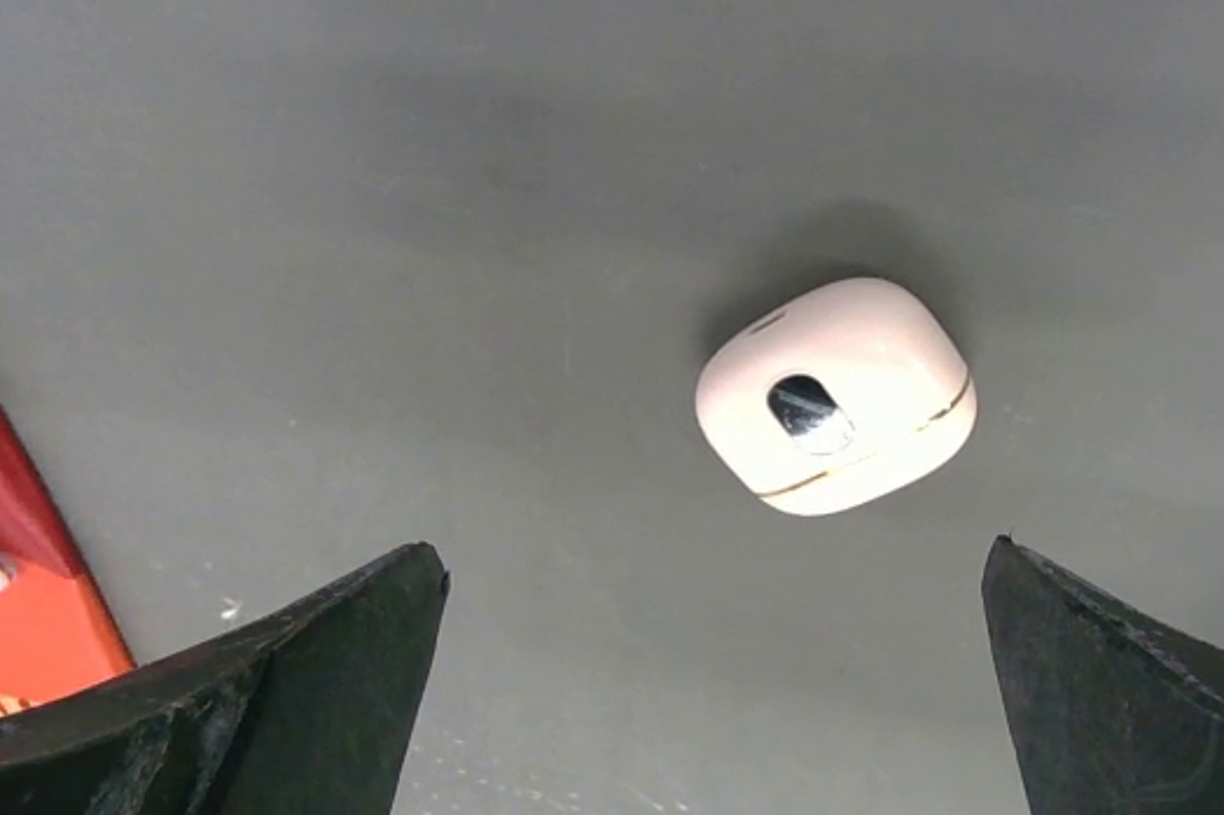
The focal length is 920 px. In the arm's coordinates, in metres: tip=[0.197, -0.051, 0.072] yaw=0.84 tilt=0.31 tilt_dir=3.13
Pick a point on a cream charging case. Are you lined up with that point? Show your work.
Cream charging case: pixel (837, 402)
Going straight down, the gripper lands at: (757, 417)
Error right in the image ≈ 0.015 m
Error up in the image ≈ 0.006 m
Image right, in the arm's axes = (cos(yaw), sin(yaw)) = (cos(0.84), sin(0.84)) = (0.667, 0.745)
Image up, in the arm's axes = (-sin(yaw), cos(yaw)) = (-0.745, 0.667)
Move = error right × image right + error up × image up = 0.015 × (0.667, 0.745) + 0.006 × (-0.745, 0.667) = (0.006, 0.015) m
Target = tip + move = (0.197, -0.051) + (0.006, 0.015) = (0.203, -0.036) m
Length of the move = √(0.006² + 0.015²) = 0.016 m
Lined up (within 0.02 m)? 0.016 < 0.02, so yes
